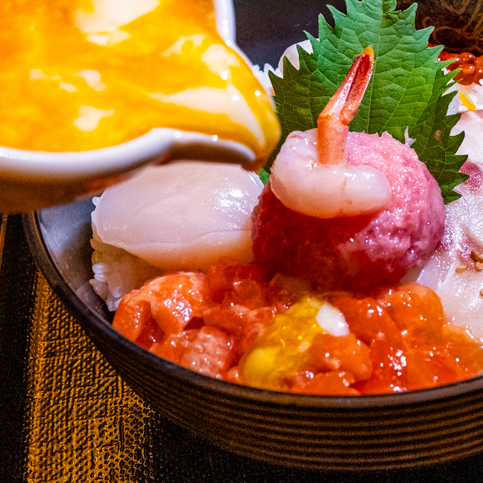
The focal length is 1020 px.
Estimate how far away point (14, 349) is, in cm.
28.0
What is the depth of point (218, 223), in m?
0.267
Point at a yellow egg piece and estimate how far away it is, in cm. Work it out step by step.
Location: (282, 346)
Endpoints: (251, 385), (320, 299)
Apparent size = √((320 - 251)² + (385 - 299)²) = 110 px
True size ≈ 2.4 cm
Distance = focal length · true size / apparent size = 1020 · 2.4 / 110 = 22.3 cm
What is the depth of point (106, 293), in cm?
27.1
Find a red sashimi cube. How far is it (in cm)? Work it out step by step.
Location: (325, 384)
Endpoints: (294, 383), (351, 384)
Apparent size = √((351 - 294)² + (384 - 383)²) = 57 px
True size ≈ 1.2 cm
Distance = focal length · true size / apparent size = 1020 · 1.2 / 57 = 21.5 cm
